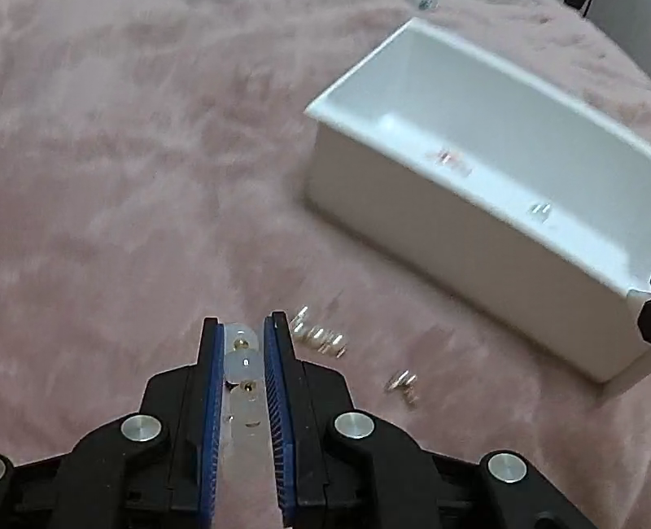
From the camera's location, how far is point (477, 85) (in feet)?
1.327

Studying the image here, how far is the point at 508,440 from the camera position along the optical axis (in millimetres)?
301

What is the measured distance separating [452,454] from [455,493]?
23.3 centimetres

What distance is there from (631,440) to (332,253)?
10.90 inches

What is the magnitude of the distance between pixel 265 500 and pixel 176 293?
13.6cm

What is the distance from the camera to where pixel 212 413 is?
0.090 metres

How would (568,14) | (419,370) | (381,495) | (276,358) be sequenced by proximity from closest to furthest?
1. (381,495)
2. (276,358)
3. (419,370)
4. (568,14)

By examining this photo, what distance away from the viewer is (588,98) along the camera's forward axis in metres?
0.555

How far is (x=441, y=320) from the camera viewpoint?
1.125 ft

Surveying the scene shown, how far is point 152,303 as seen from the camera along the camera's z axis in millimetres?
287

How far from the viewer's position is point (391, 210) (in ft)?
1.107

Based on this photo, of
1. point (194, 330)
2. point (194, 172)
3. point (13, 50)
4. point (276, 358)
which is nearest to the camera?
point (276, 358)

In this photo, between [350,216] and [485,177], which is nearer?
[350,216]

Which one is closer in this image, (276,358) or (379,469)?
(379,469)

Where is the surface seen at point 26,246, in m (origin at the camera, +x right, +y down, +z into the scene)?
(-0.190, -0.008, 0.280)

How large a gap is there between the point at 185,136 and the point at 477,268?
9.81 inches

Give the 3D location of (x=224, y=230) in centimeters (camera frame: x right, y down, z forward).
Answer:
(-7.0, -2.3, 34.2)

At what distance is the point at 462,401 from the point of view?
310mm

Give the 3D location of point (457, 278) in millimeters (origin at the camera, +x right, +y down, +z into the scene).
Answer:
(95, 11, 350)

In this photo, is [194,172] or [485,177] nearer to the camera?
[194,172]

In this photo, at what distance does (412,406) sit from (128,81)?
356 mm

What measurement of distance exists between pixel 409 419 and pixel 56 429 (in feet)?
0.663

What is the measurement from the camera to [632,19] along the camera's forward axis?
1.491 metres
